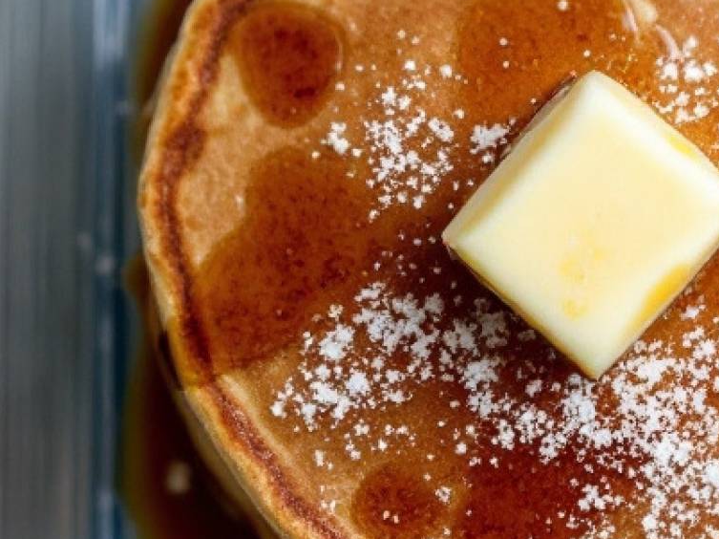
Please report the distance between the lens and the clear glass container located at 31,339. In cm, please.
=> 32.7 cm
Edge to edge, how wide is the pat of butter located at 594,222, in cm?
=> 2.3 cm
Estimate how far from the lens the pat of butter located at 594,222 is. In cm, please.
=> 27.7 cm
